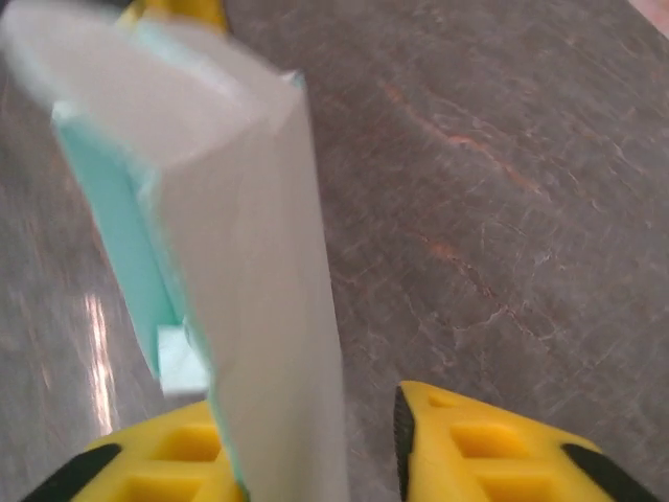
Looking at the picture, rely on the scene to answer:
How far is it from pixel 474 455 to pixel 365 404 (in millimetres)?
208

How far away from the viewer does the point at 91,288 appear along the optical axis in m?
0.30

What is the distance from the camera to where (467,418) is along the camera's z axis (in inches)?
2.82

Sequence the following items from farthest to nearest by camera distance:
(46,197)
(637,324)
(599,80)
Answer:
(599,80) > (46,197) > (637,324)

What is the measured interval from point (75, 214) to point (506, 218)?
0.35m

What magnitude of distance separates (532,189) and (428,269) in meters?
0.12

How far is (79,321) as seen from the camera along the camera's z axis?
285mm

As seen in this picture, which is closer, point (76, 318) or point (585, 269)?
point (76, 318)

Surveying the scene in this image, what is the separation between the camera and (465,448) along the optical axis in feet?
0.22

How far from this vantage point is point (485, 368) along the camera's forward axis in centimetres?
27.9

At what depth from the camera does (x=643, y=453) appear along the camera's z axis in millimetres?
259

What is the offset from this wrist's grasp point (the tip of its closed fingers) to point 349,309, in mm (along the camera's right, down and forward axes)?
(7, 9, 202)

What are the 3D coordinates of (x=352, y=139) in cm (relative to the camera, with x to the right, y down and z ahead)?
(1.2, -9.6, 36.2)

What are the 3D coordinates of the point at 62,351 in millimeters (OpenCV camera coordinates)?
(-189, 71, 276)

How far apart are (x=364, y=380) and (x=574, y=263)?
18.7 centimetres

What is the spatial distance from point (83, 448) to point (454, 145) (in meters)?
0.35

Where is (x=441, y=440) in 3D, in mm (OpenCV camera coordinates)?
(17, 31, 66)

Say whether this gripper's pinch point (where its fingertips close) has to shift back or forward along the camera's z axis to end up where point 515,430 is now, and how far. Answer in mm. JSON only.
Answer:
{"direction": "back", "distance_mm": 24}

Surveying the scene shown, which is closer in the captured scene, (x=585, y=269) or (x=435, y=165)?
(x=585, y=269)

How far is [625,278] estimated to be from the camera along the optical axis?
0.31 m

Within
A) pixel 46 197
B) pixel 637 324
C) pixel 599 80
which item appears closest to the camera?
pixel 637 324

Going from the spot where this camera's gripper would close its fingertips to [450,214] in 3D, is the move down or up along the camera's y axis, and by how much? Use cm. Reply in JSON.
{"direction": "up", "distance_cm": 6.2}

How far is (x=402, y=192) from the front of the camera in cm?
33.9

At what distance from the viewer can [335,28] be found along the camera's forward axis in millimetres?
425

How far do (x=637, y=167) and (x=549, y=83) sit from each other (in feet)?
0.38

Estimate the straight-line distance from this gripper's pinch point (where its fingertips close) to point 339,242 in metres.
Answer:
0.23

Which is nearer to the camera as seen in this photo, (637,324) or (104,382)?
(104,382)
